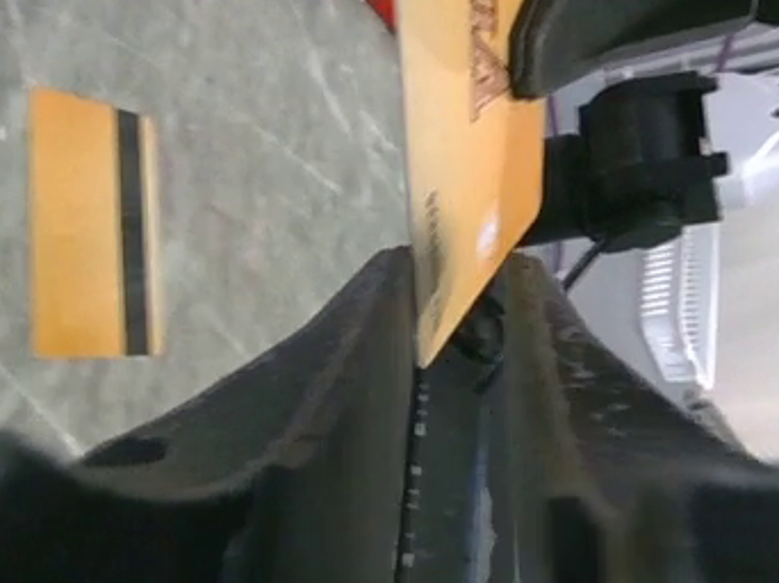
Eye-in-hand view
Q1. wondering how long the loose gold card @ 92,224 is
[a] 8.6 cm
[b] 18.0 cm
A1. a

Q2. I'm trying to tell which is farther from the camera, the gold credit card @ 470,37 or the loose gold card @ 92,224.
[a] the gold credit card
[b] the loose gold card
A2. b

